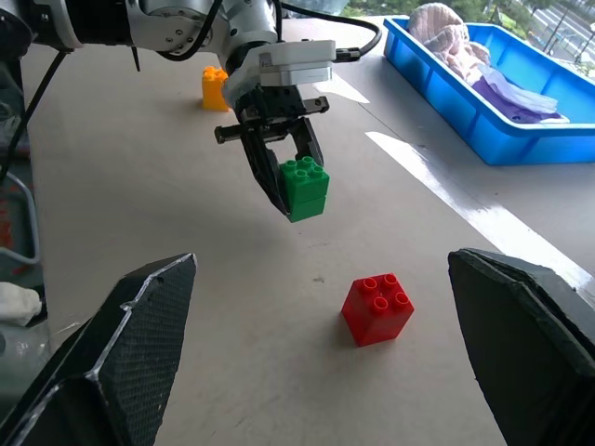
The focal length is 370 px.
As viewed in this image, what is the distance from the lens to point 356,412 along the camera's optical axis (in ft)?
0.681

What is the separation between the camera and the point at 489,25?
0.635 meters

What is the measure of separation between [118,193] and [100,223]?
35mm

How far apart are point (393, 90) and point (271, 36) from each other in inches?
11.37

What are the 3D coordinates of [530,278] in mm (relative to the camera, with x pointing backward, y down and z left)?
(-71, 11, -46)

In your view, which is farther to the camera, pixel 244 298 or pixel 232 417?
pixel 244 298

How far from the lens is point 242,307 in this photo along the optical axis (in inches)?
9.72

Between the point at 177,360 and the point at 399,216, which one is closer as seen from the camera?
the point at 177,360

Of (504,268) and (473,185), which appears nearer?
(504,268)

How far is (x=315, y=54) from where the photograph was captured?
0.235 meters

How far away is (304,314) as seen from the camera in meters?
0.248

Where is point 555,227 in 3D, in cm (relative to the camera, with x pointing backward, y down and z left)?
(-35.0, 0.4, -24.9)

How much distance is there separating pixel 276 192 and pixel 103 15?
0.621 feet

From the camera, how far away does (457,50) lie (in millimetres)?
514

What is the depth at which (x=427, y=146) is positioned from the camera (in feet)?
1.402

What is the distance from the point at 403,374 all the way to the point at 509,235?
0.188m

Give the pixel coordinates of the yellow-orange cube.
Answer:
(215, 88)

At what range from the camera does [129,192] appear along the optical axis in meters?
0.309
